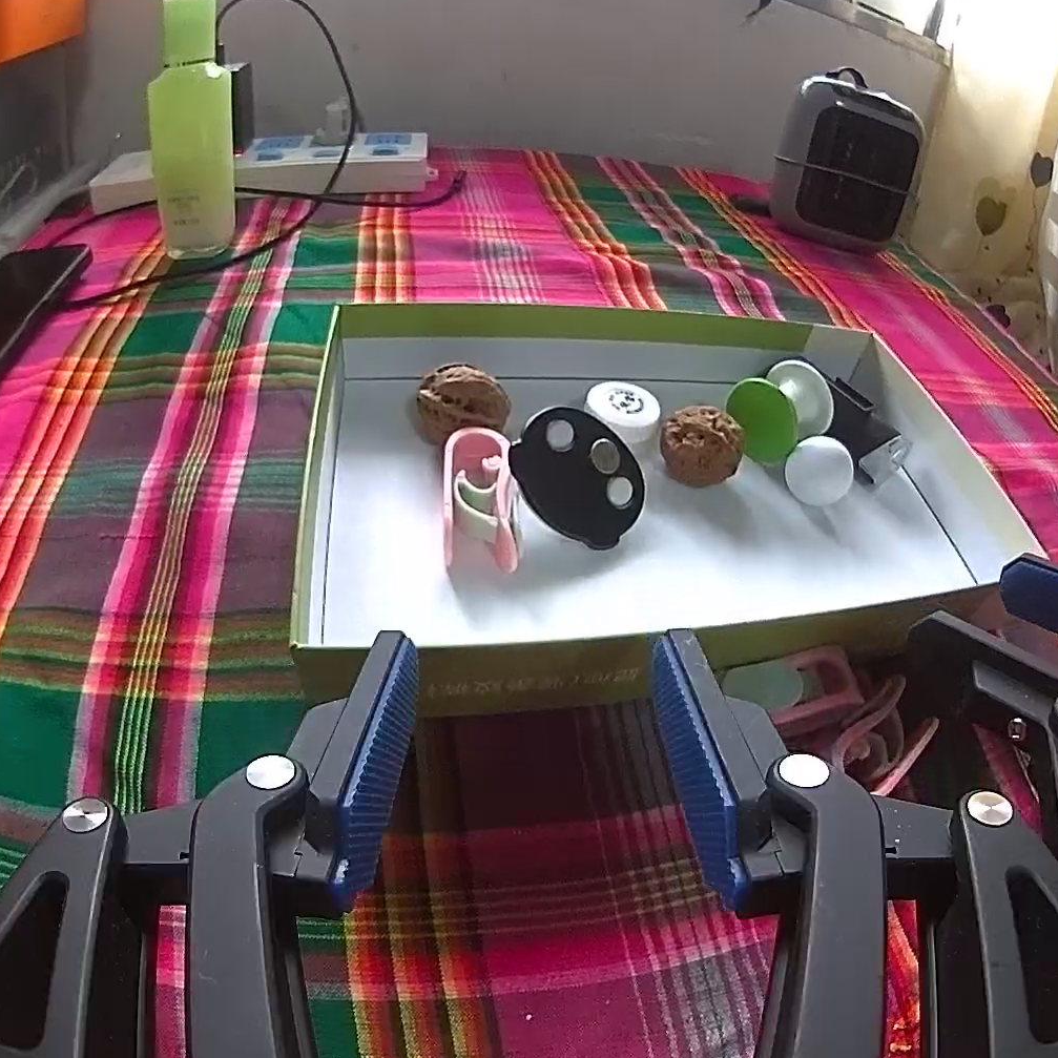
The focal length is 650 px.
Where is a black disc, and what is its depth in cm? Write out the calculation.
Position in the image: (579, 478)
Opposite edges: (523, 430), (634, 524)
Apparent span = sqrt((634 - 523)**2 + (524 - 430)**2) = 145 px
Actual span ~ 4.6 cm
Depth = focal length * actual span / apparent span = 650 * 4.6 / 145 = 20.6 cm
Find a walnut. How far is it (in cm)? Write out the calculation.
Position in the image: (463, 402)
Opposite edges: (411, 416), (503, 389)
Apparent span = sqrt((503 - 411)**2 + (416 - 389)**2) = 96 px
Actual span ~ 3.3 cm
Depth = focal length * actual span / apparent span = 650 * 3.3 / 96 = 22.3 cm
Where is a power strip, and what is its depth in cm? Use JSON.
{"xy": [325, 158], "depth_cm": 38.6}
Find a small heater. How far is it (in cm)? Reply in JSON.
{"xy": [847, 163], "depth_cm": 40.3}
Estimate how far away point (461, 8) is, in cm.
47.9
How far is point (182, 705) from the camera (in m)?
0.147
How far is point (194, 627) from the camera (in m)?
0.164
